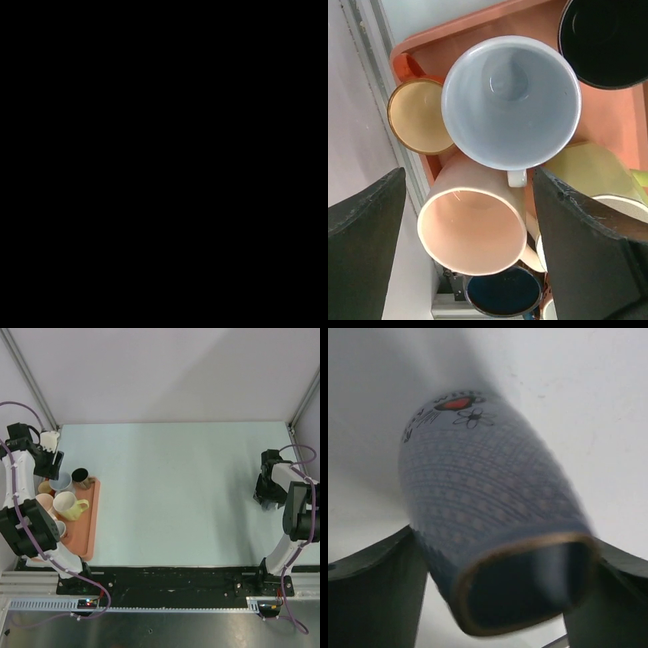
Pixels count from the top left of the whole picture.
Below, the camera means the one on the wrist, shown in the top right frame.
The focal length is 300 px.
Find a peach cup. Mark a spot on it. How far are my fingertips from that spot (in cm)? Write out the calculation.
Where the fingertips would meet: at (469, 174), depth ≈ 14.9 cm
Peach cup: at (470, 228), depth ≈ 29.0 cm
Ahead = object depth − fingertip depth = 29.0 − 14.9 = 14.1 cm
Right of the fingertips ≈ 0.0 cm
Down from the fingertips ≈ 6.9 cm
Distance = √(ahead² + right² + down²) = √(14.1² + 0.0² + 6.9²) = 15.7 cm
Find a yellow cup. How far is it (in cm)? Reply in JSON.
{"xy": [608, 182], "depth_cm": 19.5}
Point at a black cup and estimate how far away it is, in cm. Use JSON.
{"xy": [622, 25], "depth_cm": 22.7}
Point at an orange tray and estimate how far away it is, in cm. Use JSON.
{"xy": [612, 117], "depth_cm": 27.1}
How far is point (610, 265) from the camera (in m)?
0.067
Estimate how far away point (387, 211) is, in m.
0.117
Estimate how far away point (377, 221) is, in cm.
10.5
